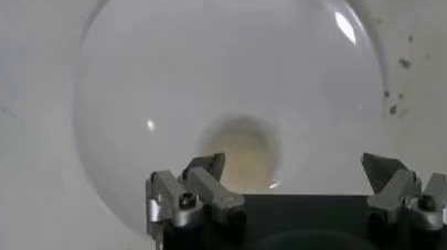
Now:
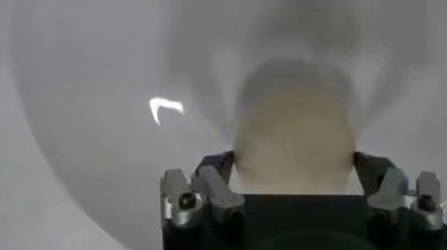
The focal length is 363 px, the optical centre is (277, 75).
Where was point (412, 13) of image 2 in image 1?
[318, 93]
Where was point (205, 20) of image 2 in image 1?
[190, 85]
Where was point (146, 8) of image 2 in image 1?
[154, 74]
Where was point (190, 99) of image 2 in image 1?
[173, 132]
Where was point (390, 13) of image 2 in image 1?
[304, 92]
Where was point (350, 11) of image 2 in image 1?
[280, 88]
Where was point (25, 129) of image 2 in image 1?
[64, 140]
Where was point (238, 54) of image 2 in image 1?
[208, 108]
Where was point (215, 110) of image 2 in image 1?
[188, 141]
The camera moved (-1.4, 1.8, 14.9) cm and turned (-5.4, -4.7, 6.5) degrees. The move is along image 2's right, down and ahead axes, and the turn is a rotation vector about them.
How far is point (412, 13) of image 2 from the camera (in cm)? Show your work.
Match in image 1: (318, 93)
Lens distortion: small
Without the rotation = (318, 93) rotated by (5.4, 4.7, -6.5) degrees = (348, 52)
Parallax in x = 348 - 412 = -64 px
Pixels from centre = 348 - 277 = 71 px
Depth = (focal length * move right - pixels from centre * move ahead) / parallax = (363 * (-1.4) - 71 * 14.9) / (-64) = (-508.2 - 1057.9) / (-64) = -1566.1 / (-64) = 24.5 cm
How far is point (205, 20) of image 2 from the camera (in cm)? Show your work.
Match in image 1: (190, 85)
Lens distortion: small
Without the rotation = (190, 85) rotated by (5.4, 4.7, -6.5) degrees = (221, 59)
Parallax in y = 59 - 20 = 39 px
Pixels from centre = 59 - 75 = -16 px
Depth = (focal length * move down - pixels from centre * move ahead) / parallax = (363 * 1.8 - (-16) * 14.9) / 39 = (653.4 - (-238.4)) / 39 = 891.8 / 39 = 22.9 cm
